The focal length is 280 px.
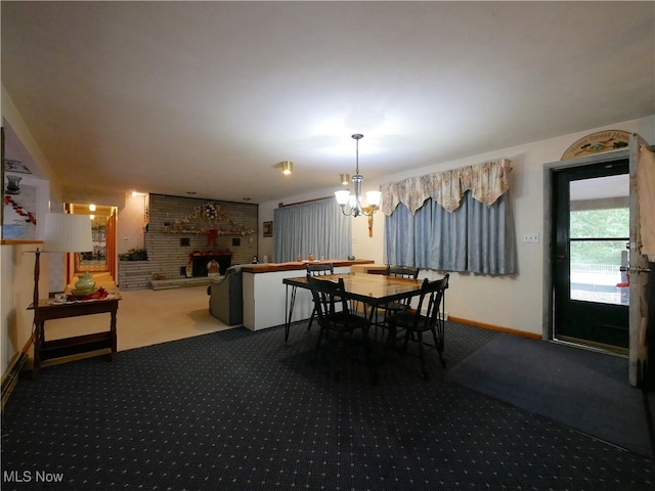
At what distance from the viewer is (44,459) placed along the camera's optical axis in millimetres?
1422

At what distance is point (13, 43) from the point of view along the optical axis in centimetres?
160

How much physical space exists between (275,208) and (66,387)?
5857 millimetres

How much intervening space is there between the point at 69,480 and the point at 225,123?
2637 mm

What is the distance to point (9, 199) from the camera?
3.53m

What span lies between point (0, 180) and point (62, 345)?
148 cm

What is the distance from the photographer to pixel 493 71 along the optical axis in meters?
1.87

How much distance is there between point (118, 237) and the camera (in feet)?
22.2

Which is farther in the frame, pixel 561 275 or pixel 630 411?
pixel 561 275

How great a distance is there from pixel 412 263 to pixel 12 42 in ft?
14.2

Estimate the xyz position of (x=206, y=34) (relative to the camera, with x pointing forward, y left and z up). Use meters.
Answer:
(1.53, 0.66, 1.14)

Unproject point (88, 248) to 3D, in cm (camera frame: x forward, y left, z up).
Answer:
(242, 204, -2)

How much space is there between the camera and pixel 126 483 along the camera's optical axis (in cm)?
130

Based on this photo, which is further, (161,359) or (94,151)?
(94,151)

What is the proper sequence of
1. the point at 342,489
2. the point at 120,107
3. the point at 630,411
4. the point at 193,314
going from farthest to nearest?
1. the point at 193,314
2. the point at 120,107
3. the point at 630,411
4. the point at 342,489

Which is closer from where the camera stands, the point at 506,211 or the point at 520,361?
the point at 520,361

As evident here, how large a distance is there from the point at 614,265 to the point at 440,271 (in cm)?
178

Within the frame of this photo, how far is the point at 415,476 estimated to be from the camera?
53.2 inches

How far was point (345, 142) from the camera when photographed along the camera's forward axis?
3186mm

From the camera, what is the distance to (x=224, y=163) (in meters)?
4.04

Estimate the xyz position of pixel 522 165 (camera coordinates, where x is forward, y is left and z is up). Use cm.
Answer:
(333, -230, 95)

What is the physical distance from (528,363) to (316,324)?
7.54 feet

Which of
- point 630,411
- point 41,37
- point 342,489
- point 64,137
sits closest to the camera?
point 342,489
